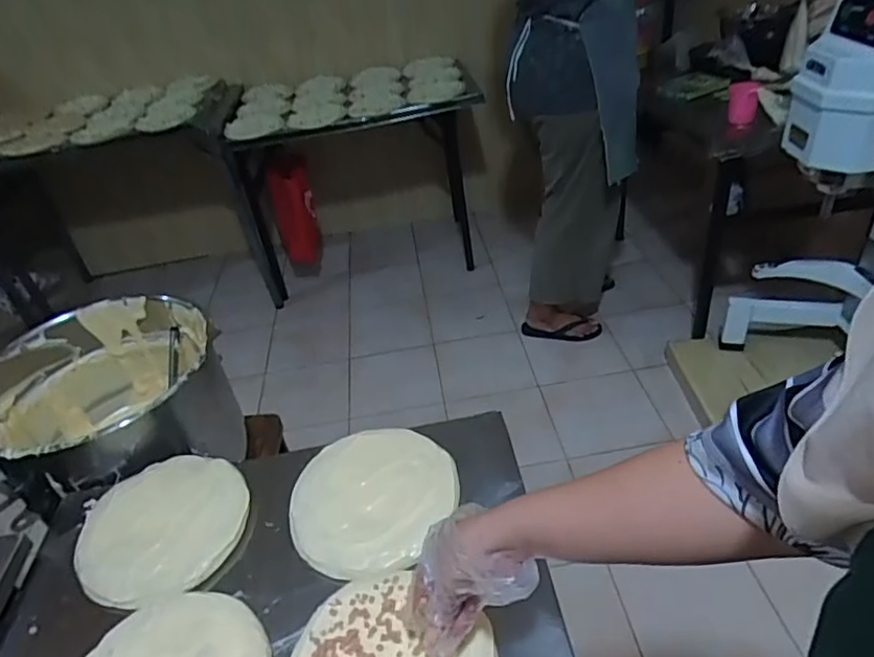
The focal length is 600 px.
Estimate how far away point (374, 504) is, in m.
0.698
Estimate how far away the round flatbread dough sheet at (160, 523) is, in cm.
71.4
